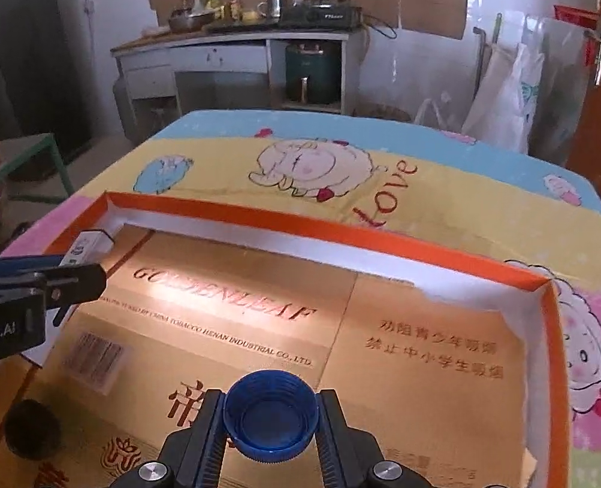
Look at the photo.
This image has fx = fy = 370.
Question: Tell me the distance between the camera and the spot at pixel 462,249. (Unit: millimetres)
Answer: 242 millimeters

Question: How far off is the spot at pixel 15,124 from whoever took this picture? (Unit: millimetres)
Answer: 1813 millimeters

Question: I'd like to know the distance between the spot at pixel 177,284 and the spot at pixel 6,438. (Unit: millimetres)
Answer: 133 millimeters

